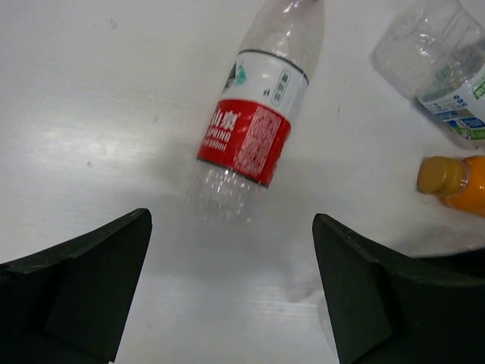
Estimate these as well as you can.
Query: I want a half-size crop that includes the orange bottle near column 453, row 180. Which half do I discard, left or right? Return JSON.
Result: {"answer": "left"}
Query: Dragging the orange bottle near column 453, row 180 to the right in the image: toward the centre or away from the centre? Return JSON.
Result: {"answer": "away from the centre"}
